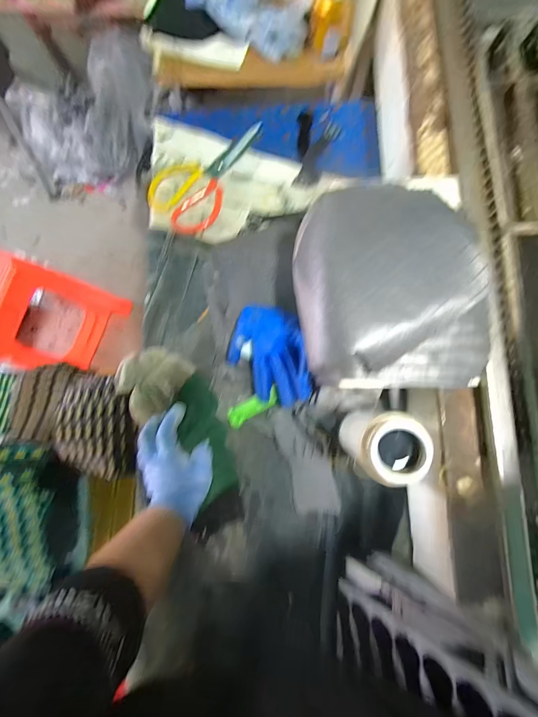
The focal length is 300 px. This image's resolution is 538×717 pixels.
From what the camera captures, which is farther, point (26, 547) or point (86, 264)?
point (86, 264)

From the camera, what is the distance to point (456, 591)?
1.048 ft

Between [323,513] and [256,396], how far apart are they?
19.0 cm

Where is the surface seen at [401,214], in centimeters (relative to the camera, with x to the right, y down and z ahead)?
(14.4, -15.6, 33.0)

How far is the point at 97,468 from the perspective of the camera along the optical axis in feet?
1.847

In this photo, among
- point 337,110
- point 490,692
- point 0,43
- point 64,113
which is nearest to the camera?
point 490,692

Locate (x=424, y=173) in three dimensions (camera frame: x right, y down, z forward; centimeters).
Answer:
(19.6, -23.3, 38.3)

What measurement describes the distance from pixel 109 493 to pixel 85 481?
2.57 inches

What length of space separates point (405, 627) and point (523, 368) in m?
0.317

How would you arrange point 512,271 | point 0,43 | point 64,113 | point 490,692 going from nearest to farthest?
point 490,692, point 512,271, point 0,43, point 64,113

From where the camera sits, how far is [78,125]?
3.773 feet

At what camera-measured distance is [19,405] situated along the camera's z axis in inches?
26.84

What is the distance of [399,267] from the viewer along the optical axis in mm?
316

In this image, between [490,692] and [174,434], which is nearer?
[490,692]

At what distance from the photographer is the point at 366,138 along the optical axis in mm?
531

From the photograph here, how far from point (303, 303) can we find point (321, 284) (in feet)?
0.094

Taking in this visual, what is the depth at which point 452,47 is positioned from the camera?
1.266 feet

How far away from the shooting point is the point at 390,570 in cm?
38.7

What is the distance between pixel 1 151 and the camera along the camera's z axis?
128.5cm

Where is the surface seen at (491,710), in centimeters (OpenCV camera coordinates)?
(18.0, 28.6, 24.7)

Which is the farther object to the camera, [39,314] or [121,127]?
[39,314]

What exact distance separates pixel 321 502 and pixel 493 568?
196mm

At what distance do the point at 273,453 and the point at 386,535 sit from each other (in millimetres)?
193
